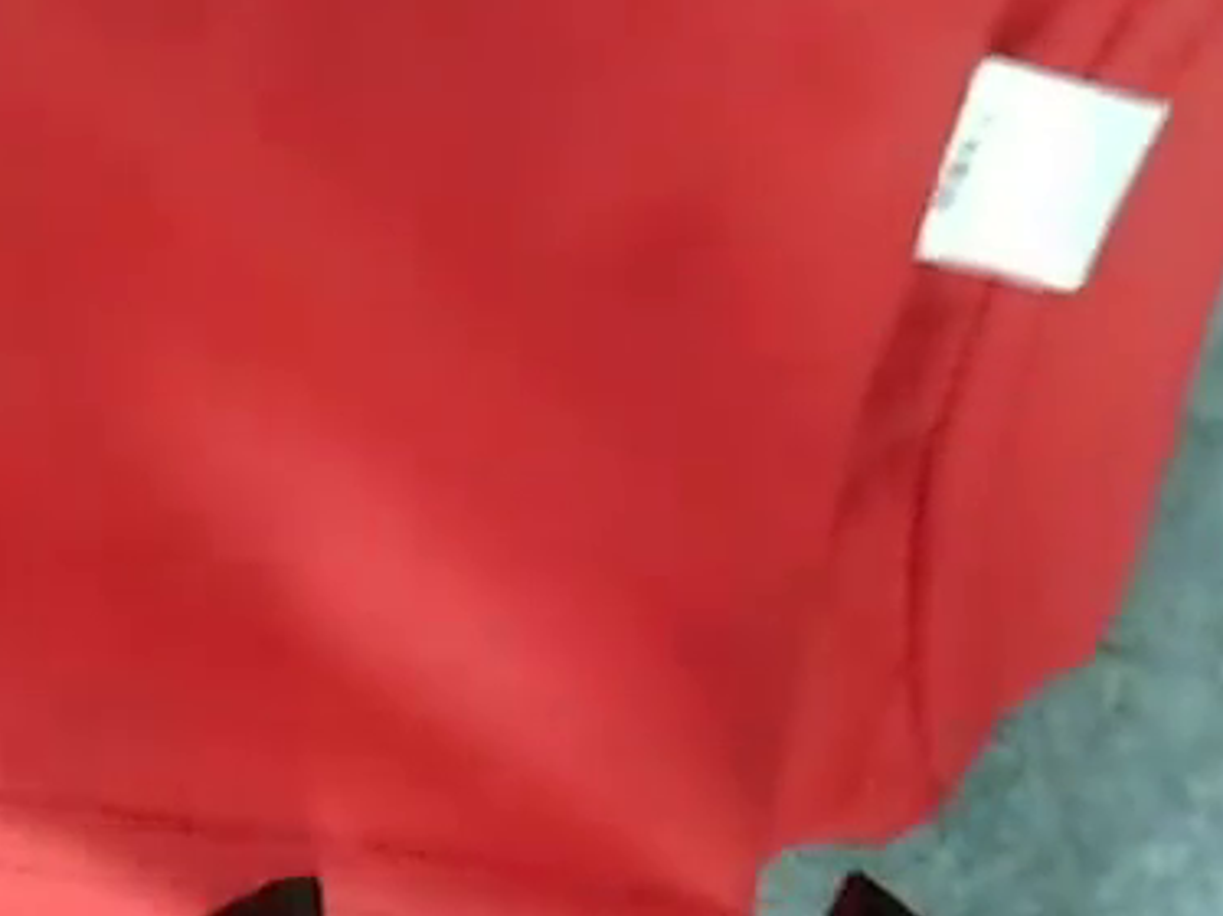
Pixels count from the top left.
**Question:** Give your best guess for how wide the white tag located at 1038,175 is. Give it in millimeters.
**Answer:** 16

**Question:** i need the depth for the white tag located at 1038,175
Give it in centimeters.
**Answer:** 12

